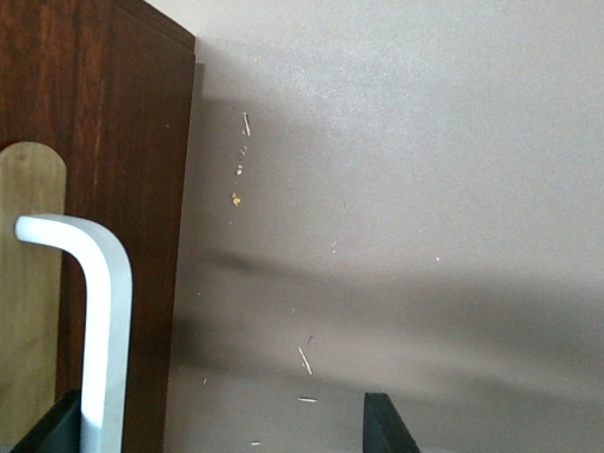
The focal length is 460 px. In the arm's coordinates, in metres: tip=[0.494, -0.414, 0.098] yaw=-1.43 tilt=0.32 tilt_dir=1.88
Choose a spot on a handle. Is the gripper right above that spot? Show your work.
Handle: at (108, 331)
Where the gripper would land: (299, 312)
Gap right in the picture ≈ -0.021 m
Gap up in the picture ≈ 0.038 m (measured parallel to the ground, though from here the point appears below the landing spot)
Picture right, in the arm's axes = (cos(yaw), sin(yaw)) = (cos(-1.43), sin(-1.43)) = (0.140, -0.990)
Picture up, in the arm's axes = (-sin(yaw), cos(yaw)) = (0.990, 0.140)
Move = gap right × picture right + gap up × picture up = -0.021 × (0.140, -0.990) + 0.038 × (0.990, 0.140) = (0.035, 0.026) m
New position = tip + move = (0.494, -0.414) + (0.035, 0.026) = (0.529, -0.388) m
Length of the move = √(0.035² + 0.026²) = 0.044 m
Lined up (within 0.02 m)? 0.044 ≥ 0.02, so no
